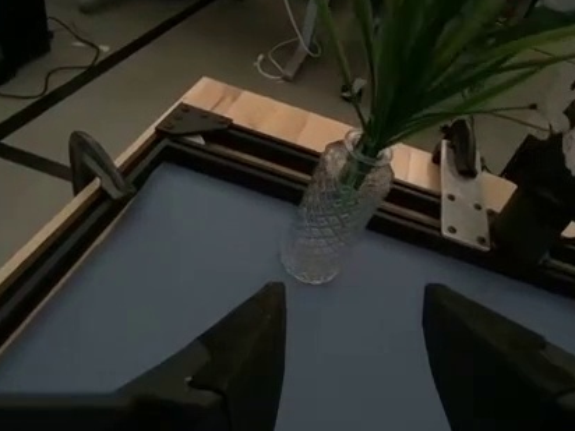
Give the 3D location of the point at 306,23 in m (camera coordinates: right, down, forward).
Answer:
(0.115, -1.129, 2.675)

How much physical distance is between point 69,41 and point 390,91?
8.322 ft

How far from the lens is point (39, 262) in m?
0.329

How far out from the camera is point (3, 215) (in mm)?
1465

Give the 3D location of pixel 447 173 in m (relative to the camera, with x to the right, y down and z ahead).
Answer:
(0.184, -0.048, 0.507)

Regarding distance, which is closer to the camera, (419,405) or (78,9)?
(419,405)

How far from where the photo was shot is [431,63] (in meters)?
0.208

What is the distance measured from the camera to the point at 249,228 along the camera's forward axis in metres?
0.414

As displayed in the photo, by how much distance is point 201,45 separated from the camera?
2.619 meters

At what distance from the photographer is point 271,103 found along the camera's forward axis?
1.930 feet

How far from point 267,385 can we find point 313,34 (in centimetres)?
287.3

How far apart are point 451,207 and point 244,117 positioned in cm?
26.2

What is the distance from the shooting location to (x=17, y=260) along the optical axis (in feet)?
1.127

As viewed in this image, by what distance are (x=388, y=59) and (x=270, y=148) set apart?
276 millimetres

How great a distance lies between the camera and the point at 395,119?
0.235 meters

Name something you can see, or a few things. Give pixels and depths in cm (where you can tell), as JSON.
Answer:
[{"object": "clear cut-glass vase", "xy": [331, 216]}, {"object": "metal bracket", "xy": [464, 188], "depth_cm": 48.9}]

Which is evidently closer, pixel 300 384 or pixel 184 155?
pixel 300 384

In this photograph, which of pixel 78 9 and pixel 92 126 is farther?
pixel 78 9
